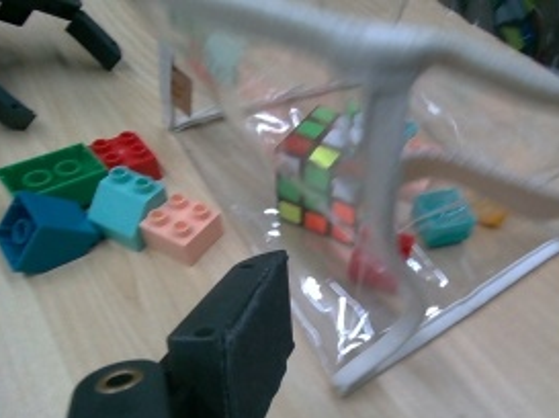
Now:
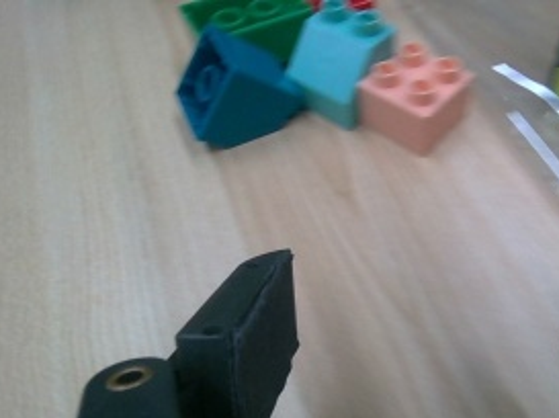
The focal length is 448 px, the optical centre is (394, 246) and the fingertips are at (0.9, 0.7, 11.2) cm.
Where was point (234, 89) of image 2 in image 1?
[43, 236]
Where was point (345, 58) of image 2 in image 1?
[129, 207]
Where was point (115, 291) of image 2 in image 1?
out of view
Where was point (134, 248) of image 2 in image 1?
out of view
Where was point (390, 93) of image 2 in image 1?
[160, 230]
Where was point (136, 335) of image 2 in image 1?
out of view
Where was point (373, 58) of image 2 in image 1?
[149, 207]
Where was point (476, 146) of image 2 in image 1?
[227, 256]
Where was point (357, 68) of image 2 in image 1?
[138, 214]
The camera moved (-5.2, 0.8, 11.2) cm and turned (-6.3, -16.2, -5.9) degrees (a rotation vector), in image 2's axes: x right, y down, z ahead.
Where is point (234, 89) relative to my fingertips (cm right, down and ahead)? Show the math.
Same point in image 1: (43, 236)
Lens distortion: small
Corrected for the turn = (43, 236) rotated by (6.3, 16.2, 5.9) degrees = (216, 166)
Disparity in y = 166 − 89 = 77 px
Pixels from centre = 166 − 246 = -80 px
Depth = (focal length × move down − pixels from centre × move ahead) ÷ disparity = (448 × 0.8 − (-80) × 11.2) ÷ 77 = (358.4 − (-896)) ÷ 77 = 1254.4 ÷ 77 = 16.3 cm
Right of the camera = (x − centre x) × depth ÷ focal length = (234 − 394) × 16.3 ÷ 448 = -5.8 cm
Down from the camera = (y − centre y) × depth ÷ focal length = (89 − 246) × 16.3 ÷ 448 = -5.7 cm
From the fingertips = (right, down, depth) − fingertips = (-5.8, -5.7, 16.3) − (0.9, 0.7, 11.2) = (-6.7, -6.4, 5.1) cm
Would the fingertips close on that exact spot? no
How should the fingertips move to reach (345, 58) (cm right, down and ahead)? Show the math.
Same point in image 1: (129, 207)
Lens distortion: small
Corrected for the turn = (129, 207) rotated by (6.3, 16.2, 5.9) degrees = (283, 145)
Disparity in y = 145 − 58 = 87 px
Pixels from centre = 145 − 246 = -101 px
Depth = (focal length × move down − pixels from centre × move ahead) ÷ disparity = (448 × 0.8 − (-101) × 11.2) ÷ 87 = (358.4 − (-1131.2)) ÷ 87 = 1489.6 ÷ 87 = 17.1 cm
Right of the camera = (x − centre x) × depth ÷ focal length = (345 − 394) × 17.1 ÷ 448 = -1.9 cm
Down from the camera = (y − centre y) × depth ÷ focal length = (58 − 246) × 17.1 ÷ 448 = -7.2 cm
From the fingertips = (right, down, depth) − fingertips = (-1.9, -7.2, 17.1) − (0.9, 0.7, 11.2) = (-2.8, -7.9, 5.9) cm
Would the fingertips close on that exact spot? no
